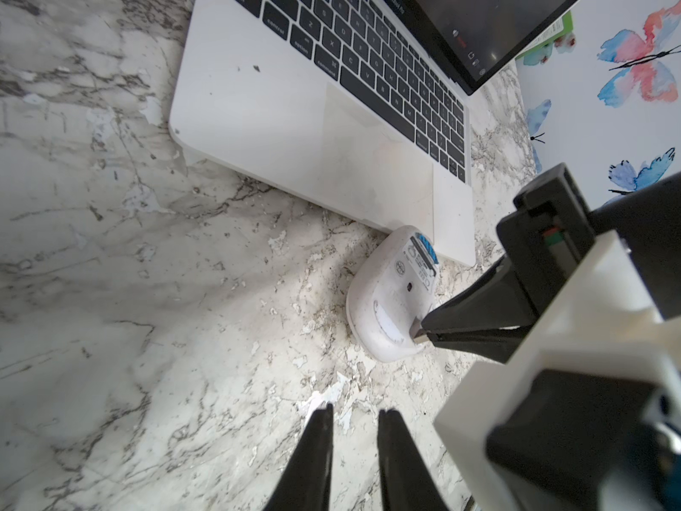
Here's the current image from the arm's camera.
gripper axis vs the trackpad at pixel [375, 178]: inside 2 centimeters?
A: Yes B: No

B

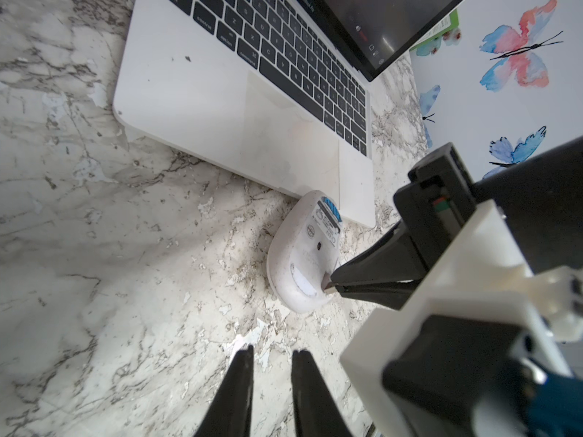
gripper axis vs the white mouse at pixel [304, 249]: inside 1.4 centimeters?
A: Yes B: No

B

